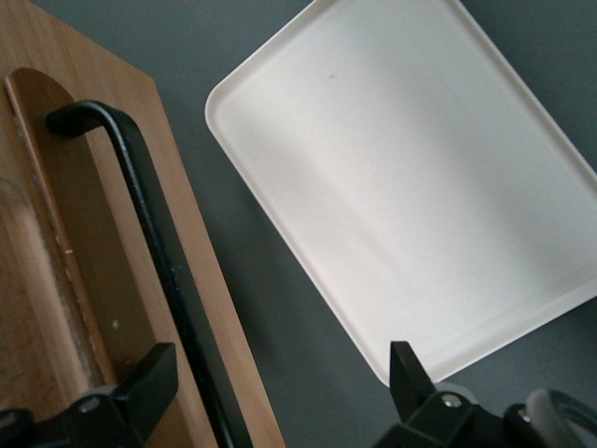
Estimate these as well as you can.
[INFO] camera-to-handle near 141,205 distance: 0.153 meters
[INFO] the surface at 415,414 observed depth: 0.090 meters
[INFO] closer to camera (the surface at 568,239 vs the surface at 439,412): The surface at 439,412
[INFO] the surface at 207,345 observed depth: 0.155 meters
[INFO] distance from the handle near 141,205 to the surface at 415,414: 0.129 meters
[INFO] the surface at 439,412 / the surface at 367,192 distance: 0.296 meters
[INFO] the surface at 395,321 range from camera: 0.373 meters
[INFO] the surface at 13,257 camera depth: 0.138 meters
